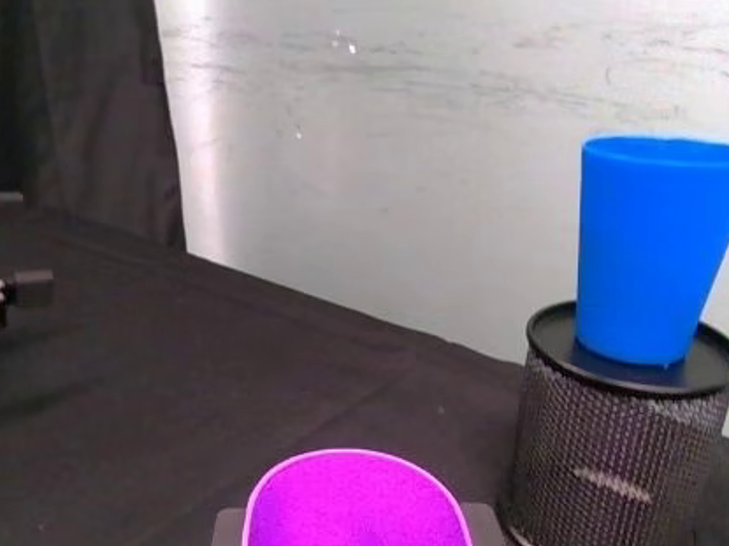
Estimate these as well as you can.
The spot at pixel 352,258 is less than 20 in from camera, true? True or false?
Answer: false
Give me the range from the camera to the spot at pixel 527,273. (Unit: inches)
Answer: 31.4 in
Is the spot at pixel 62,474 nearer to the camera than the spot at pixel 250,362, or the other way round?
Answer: the spot at pixel 62,474
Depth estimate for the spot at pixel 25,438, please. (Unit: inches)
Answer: 14.7 in
